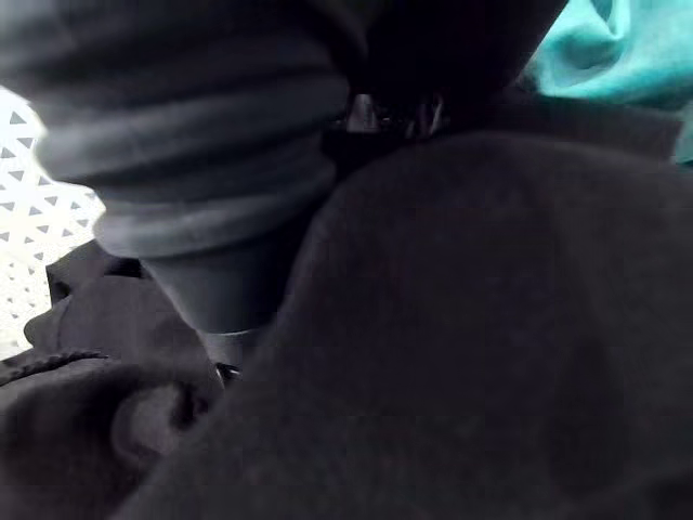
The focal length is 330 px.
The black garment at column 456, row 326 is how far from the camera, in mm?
57
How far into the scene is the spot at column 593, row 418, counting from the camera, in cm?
6.6
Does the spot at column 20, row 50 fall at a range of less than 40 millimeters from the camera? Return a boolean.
False
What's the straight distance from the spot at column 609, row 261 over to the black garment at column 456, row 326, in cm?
2.8
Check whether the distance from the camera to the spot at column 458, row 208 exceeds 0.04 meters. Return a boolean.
True
